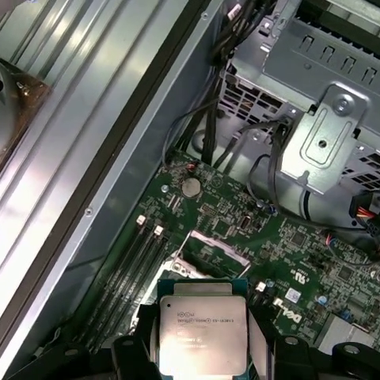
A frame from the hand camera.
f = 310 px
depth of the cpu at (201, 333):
15 centimetres
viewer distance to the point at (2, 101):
33 centimetres
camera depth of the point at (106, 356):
10 centimetres
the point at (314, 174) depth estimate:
25 centimetres
